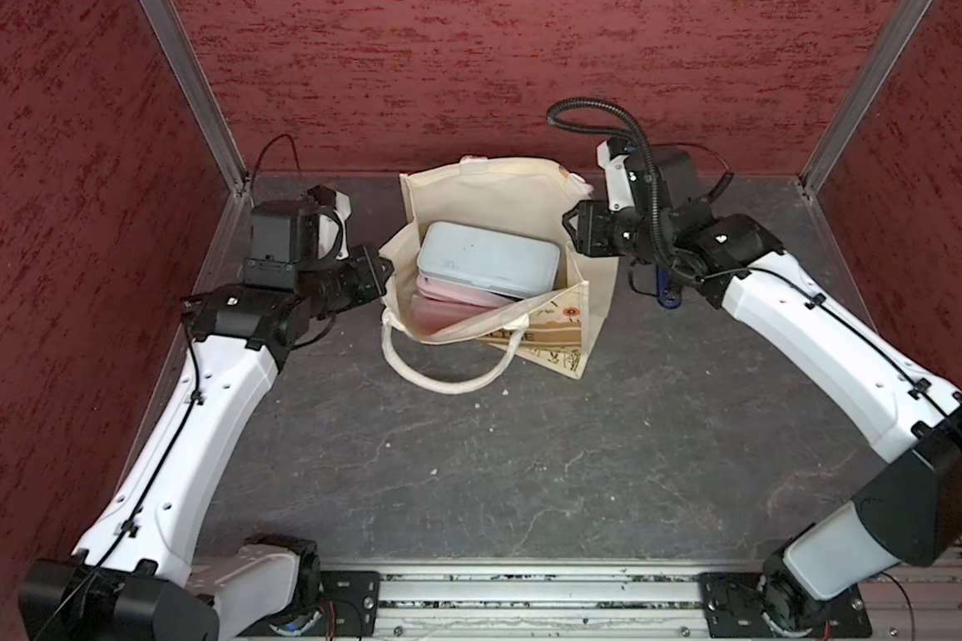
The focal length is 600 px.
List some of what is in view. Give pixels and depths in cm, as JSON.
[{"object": "aluminium mounting rail", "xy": [419, 605], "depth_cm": 76.4}]
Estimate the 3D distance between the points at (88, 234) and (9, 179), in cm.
14.2
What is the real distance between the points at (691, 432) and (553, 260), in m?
0.331
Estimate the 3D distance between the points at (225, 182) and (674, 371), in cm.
94.9
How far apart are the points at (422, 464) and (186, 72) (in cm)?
76.8
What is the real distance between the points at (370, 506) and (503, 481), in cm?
18.6
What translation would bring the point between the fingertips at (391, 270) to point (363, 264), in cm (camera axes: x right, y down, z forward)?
-1.3, -1.4, -10.5
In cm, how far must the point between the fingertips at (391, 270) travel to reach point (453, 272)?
12.2
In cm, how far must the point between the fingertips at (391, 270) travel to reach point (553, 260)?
24.0
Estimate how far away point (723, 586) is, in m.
0.762
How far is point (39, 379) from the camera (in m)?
0.737
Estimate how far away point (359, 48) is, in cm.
102.9
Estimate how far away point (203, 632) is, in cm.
43.1
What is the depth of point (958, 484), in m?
0.428
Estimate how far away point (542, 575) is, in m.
0.785
